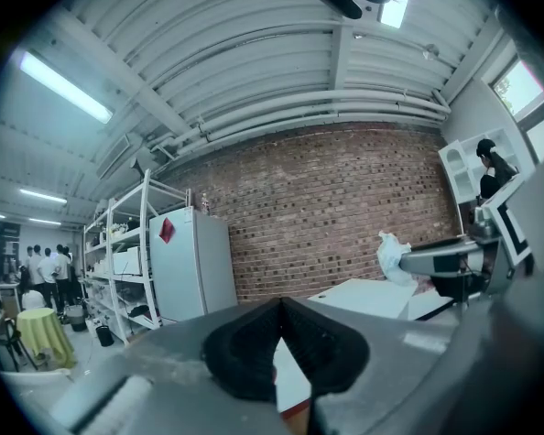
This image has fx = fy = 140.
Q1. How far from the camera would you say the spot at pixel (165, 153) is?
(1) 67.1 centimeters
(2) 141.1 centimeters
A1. (2) 141.1 centimeters

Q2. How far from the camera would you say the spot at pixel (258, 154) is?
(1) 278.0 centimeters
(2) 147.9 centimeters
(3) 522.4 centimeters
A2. (2) 147.9 centimeters

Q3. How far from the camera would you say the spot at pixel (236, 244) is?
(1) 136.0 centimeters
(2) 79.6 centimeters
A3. (1) 136.0 centimeters

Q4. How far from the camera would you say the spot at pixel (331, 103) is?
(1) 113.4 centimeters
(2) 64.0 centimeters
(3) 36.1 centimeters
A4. (1) 113.4 centimeters

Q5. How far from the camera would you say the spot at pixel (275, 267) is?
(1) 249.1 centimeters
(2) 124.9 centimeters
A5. (2) 124.9 centimeters

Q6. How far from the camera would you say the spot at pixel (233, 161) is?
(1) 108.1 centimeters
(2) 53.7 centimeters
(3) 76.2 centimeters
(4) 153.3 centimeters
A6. (4) 153.3 centimeters

